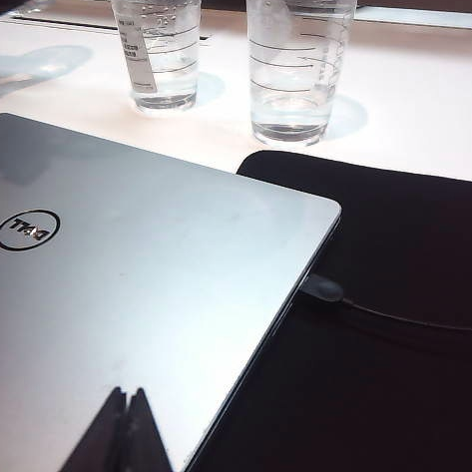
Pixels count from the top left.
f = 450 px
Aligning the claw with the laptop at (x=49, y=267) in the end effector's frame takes 6.4 centimeters left and 7.0 centimeters down.
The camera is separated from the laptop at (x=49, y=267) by 25.6 centimeters.
